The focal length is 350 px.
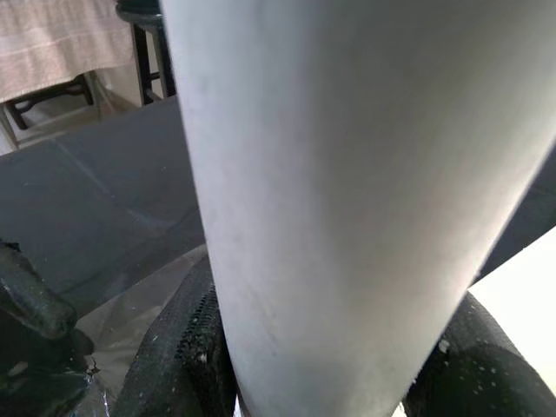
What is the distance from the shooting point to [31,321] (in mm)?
148

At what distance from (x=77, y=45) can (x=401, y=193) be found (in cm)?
114.1

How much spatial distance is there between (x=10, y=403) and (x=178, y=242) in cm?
10.8

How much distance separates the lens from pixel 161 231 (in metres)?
0.229

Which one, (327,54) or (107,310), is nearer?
(327,54)

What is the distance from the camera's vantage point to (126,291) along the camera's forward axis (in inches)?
7.72

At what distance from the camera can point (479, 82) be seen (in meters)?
0.038

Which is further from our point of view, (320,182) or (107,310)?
(107,310)

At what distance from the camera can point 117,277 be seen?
20.2 cm

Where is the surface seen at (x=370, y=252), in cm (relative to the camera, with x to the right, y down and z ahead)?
(1.3, 0.7, 4.9)

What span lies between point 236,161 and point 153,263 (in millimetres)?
183

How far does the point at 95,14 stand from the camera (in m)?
0.936

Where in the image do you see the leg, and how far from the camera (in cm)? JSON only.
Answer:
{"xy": [348, 191], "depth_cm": 4.4}

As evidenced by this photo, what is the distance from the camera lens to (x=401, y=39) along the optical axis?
3.6 centimetres

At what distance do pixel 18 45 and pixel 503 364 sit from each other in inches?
43.86

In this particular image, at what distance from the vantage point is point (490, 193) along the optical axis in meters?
0.047

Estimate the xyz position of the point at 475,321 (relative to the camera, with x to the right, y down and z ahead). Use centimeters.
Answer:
(3.6, 2.1, 6.3)
